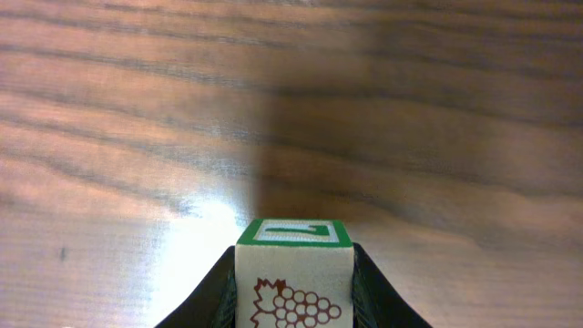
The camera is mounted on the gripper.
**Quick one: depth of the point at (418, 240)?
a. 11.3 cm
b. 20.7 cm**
a.

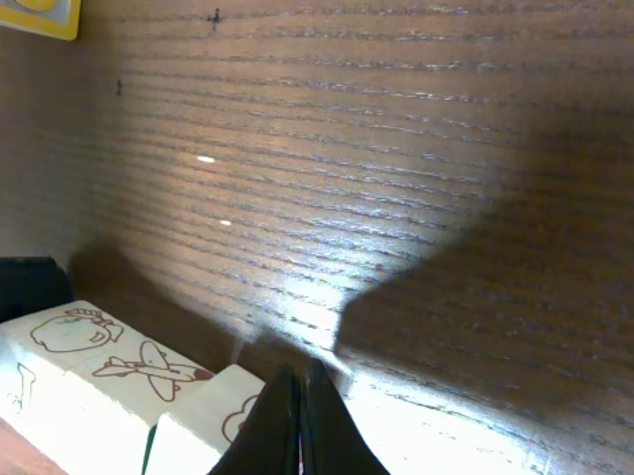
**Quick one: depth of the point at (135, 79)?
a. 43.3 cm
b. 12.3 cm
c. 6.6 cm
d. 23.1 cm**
b.

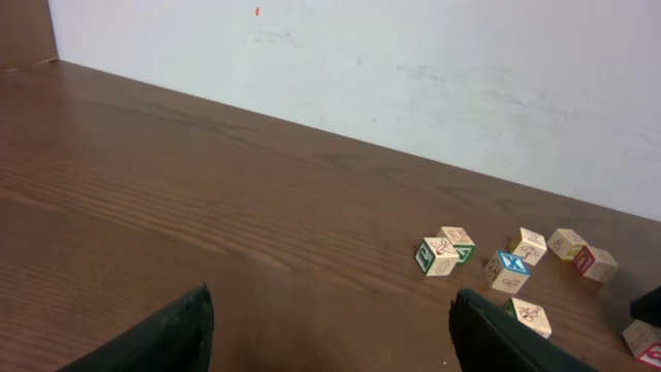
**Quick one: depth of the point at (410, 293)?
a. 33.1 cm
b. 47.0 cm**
a.

